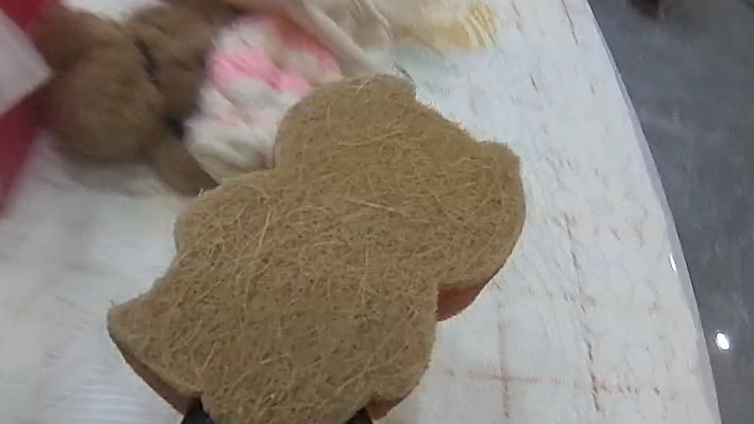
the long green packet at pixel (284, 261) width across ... No long green packet visible.
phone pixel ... Not in view.
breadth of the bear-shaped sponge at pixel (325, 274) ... 6.1cm.
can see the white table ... Yep.
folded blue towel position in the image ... Can't see any folded blue towel.
